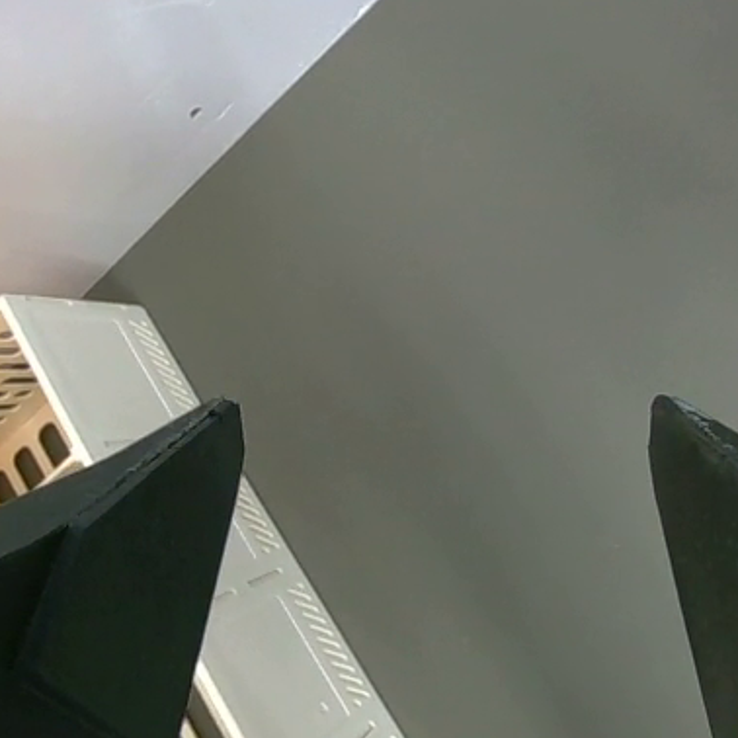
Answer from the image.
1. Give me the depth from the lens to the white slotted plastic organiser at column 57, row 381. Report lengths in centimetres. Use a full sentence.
Along the camera's viewing axis, the white slotted plastic organiser is 32.5 centimeters out.
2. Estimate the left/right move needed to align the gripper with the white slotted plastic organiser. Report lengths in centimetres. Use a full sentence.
To line the gripper up with the white slotted plastic organiser, it needs to move 16.5 centimeters to the left.
